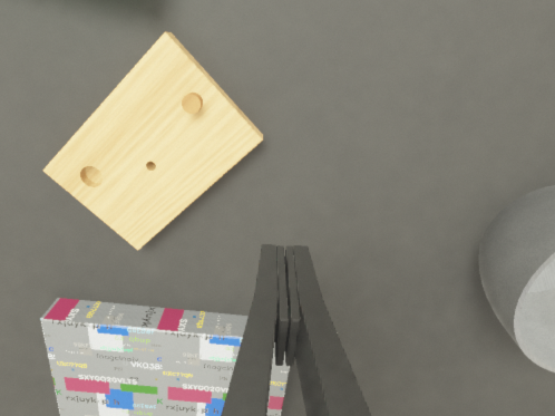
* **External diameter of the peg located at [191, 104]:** 0.009 metres
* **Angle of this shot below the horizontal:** 65°
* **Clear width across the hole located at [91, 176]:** 0.013 metres
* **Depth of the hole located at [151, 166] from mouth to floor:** 0.010 metres
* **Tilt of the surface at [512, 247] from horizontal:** 84°
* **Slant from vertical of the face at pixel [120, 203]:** 90°
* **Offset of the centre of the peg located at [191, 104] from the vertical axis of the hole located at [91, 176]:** 0.073 metres
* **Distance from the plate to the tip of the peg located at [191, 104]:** 0.007 metres
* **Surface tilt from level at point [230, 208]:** 0°
